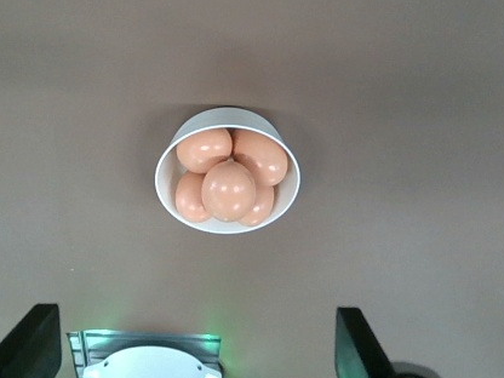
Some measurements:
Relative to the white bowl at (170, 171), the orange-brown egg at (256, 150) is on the right in the image.
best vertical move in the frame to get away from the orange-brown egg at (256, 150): down
